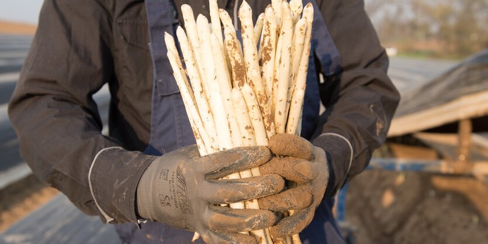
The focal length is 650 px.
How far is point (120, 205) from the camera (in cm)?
75.7
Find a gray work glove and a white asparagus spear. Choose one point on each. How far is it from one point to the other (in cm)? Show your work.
Gray work glove: pixel (299, 172), depth ~ 72.3 cm
White asparagus spear: pixel (197, 58), depth ~ 72.8 cm
Gap in the image plane ~ 17.1 cm
Depth gap = 72.8 - 72.3 = 0.5 cm
Distance = sqrt(gap in the image plane**2 + depth gap**2) = sqrt(17.1**2 + 0.5**2) = 17.1 cm
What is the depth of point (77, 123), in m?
0.784
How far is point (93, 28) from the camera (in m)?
0.810
